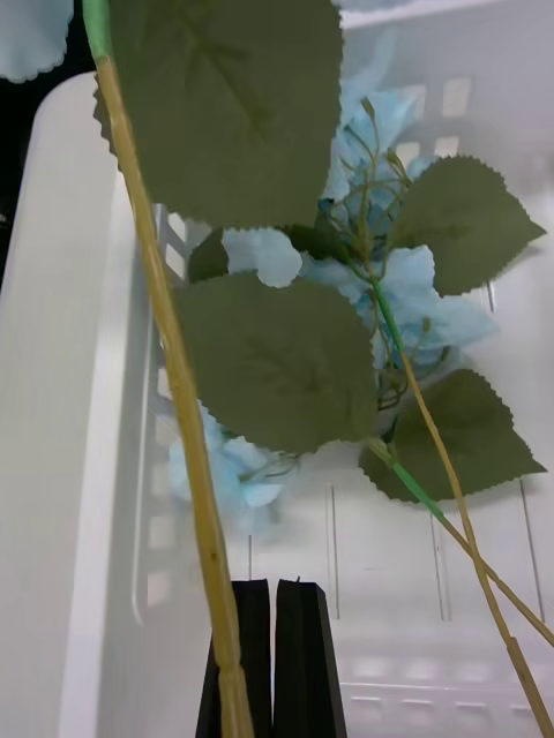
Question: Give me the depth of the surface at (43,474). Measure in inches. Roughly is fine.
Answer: approx. 13 in

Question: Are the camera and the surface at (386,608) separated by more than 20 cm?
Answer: yep

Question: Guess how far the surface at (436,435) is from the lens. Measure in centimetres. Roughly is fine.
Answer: approx. 26 cm

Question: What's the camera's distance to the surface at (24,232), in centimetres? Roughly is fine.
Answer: approx. 40 cm

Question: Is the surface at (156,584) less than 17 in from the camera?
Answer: yep

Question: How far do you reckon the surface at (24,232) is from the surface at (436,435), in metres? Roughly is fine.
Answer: approx. 0.38 m

